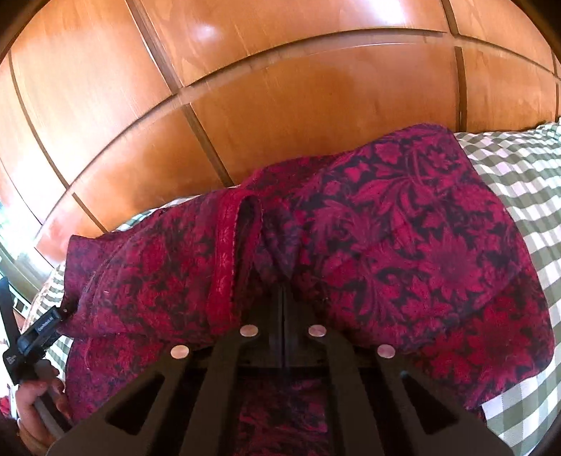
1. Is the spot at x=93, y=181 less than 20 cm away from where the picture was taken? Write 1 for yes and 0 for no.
0
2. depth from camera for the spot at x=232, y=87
Roughly 24.6 cm.
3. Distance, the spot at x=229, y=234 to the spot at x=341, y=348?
Roughly 7.6 cm.
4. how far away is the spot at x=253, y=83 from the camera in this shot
Roughly 24.3 cm.
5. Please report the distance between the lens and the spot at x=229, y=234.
Roughly 11.4 cm.
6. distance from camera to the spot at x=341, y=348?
Roughly 6.9 cm.
